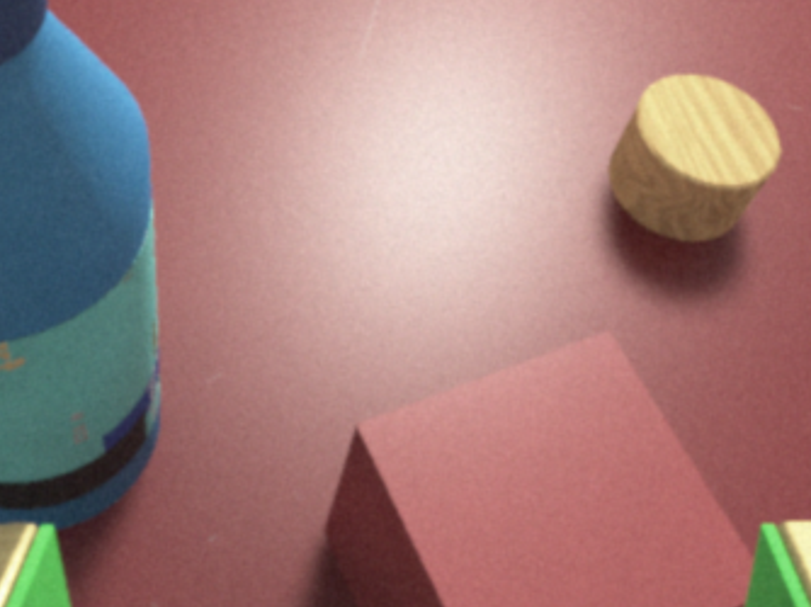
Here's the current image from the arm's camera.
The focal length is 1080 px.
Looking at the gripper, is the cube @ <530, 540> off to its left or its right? Right
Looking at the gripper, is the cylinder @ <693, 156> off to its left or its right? Right
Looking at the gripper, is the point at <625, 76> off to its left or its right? Right
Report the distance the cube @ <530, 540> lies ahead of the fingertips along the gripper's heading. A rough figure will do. 7 cm
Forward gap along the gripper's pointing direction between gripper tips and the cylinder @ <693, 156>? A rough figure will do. 20 cm
